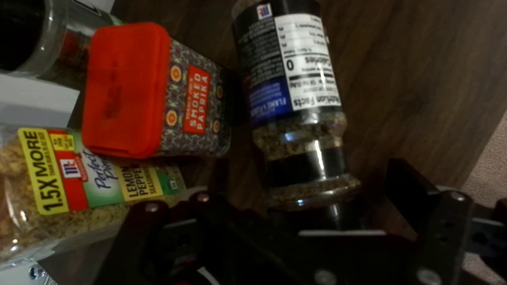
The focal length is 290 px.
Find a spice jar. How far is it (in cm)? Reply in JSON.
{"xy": [298, 120], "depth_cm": 13.7}
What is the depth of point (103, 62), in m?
0.145
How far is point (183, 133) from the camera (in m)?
0.154
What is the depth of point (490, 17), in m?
0.153
